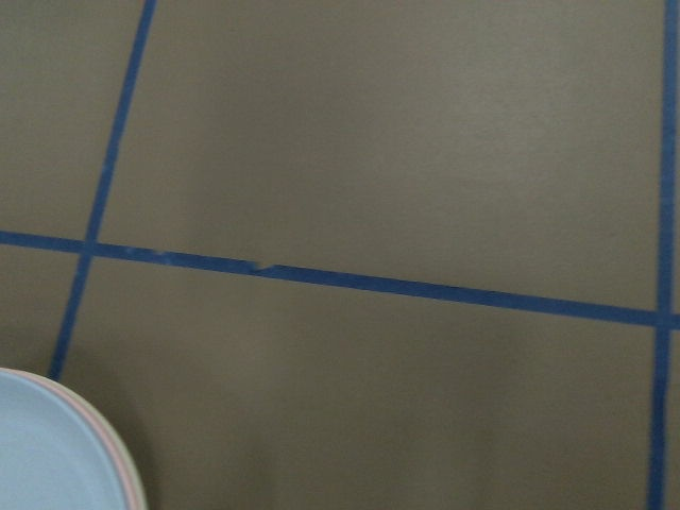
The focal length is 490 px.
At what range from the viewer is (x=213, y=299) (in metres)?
0.344

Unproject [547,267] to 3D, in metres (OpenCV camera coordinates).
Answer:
(0.136, 0.009, 0.325)

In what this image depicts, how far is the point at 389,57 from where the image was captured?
1.212ft

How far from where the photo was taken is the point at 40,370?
345 millimetres

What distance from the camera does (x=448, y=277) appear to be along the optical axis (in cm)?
33.0

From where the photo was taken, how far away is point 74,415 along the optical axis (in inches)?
11.79

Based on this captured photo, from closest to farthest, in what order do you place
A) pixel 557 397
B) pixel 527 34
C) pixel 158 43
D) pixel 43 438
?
1. pixel 557 397
2. pixel 43 438
3. pixel 527 34
4. pixel 158 43

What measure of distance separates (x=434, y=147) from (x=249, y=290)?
166 millimetres

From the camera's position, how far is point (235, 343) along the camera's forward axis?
1.101 feet

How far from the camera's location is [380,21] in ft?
1.236

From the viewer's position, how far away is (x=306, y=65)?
1.231ft

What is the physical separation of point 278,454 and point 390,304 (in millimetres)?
121

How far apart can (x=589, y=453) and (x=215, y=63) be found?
0.377 metres

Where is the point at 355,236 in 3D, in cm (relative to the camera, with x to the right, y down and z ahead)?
(1.0, -1.2, 34.3)

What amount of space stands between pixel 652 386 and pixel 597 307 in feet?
0.185

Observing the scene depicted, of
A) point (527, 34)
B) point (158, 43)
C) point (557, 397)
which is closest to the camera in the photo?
point (557, 397)

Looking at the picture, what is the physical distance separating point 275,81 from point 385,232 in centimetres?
14.6

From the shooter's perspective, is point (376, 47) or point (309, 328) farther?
point (376, 47)

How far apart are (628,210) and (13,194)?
0.447m

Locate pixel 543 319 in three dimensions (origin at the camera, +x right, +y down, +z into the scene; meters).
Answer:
(0.131, 0.043, 0.318)

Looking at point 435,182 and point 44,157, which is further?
point 44,157

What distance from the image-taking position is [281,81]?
0.374 metres

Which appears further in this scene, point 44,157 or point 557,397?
point 44,157
